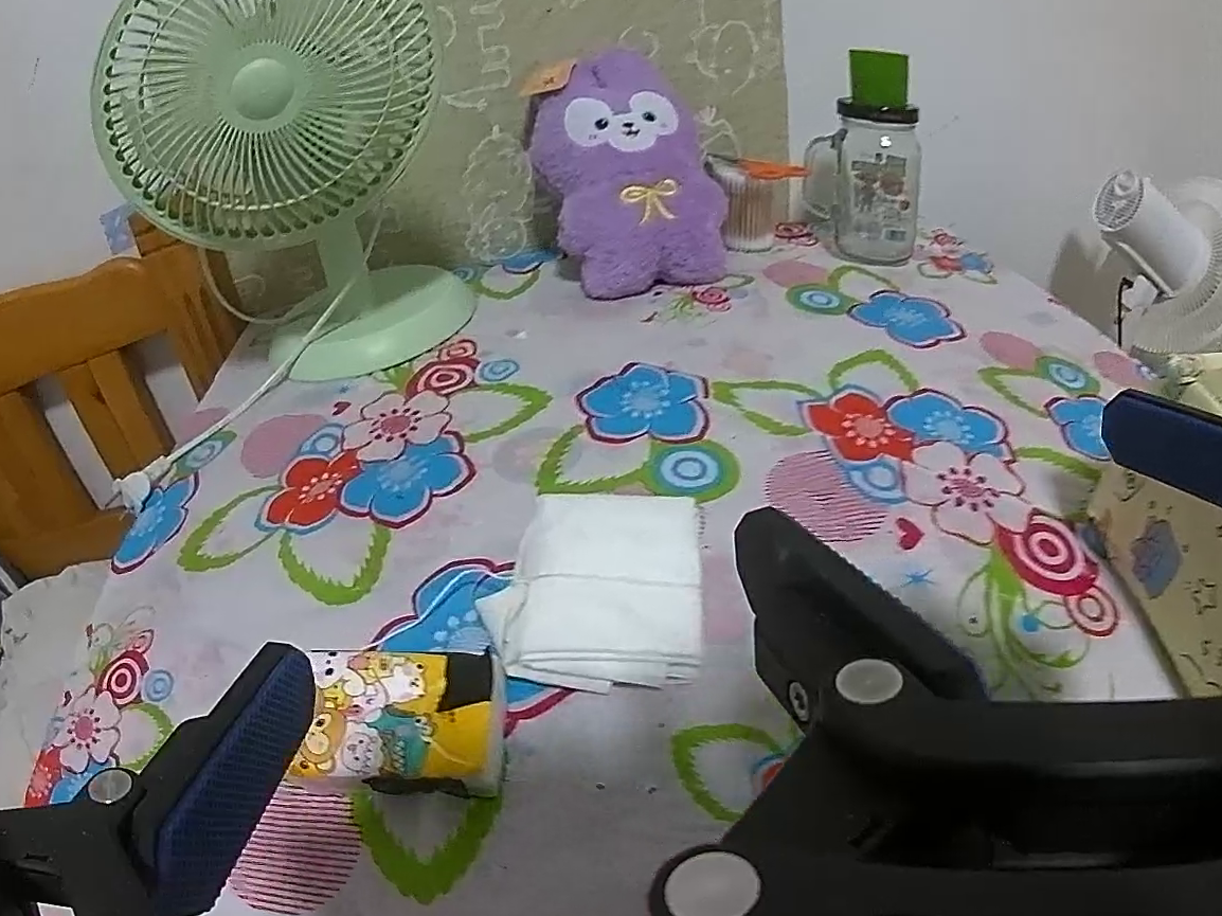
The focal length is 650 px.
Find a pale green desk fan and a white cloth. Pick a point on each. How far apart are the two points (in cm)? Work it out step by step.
Pale green desk fan: pixel (267, 65), depth: about 27.4 cm
White cloth: pixel (597, 610), depth: about 22.9 cm
Gap in the image plane: about 31.9 cm
Depth gap = 27.4 - 22.9 = 4.5 cm
Distance = sqrt(gap in the image plane^2 + depth gap^2) = sqrt(31.9^2 + 4.5^2) = 32.2 cm
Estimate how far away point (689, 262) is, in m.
0.48
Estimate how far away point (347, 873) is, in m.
0.18
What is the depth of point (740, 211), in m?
0.53
